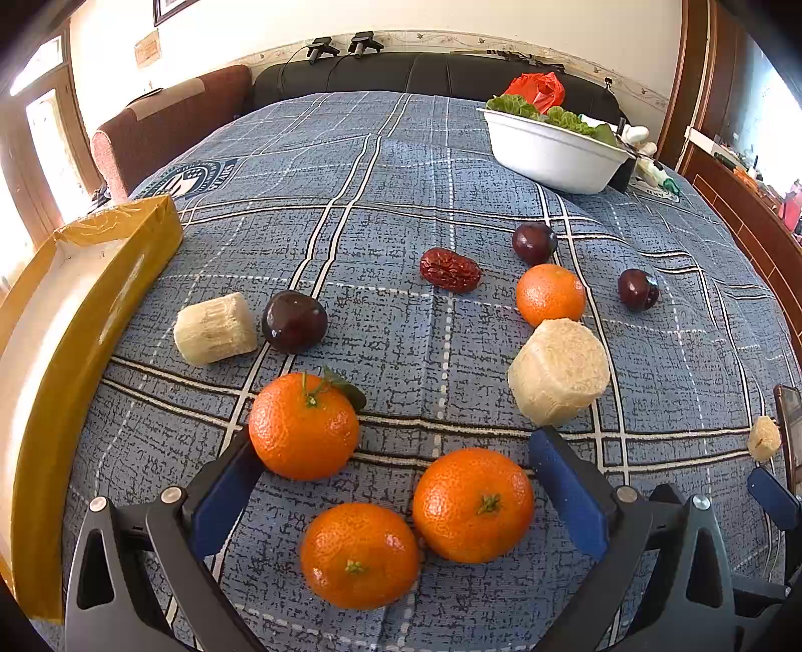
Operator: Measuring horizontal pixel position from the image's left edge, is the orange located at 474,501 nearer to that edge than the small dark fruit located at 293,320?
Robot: no
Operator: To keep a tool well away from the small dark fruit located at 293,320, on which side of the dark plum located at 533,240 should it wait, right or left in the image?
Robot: right
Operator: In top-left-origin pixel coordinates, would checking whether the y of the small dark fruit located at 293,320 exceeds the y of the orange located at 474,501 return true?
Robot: no
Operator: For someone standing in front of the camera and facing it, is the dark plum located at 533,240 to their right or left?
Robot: left
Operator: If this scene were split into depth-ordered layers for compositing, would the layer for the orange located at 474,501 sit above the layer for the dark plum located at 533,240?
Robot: yes
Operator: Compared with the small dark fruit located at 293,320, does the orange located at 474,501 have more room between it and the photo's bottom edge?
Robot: no
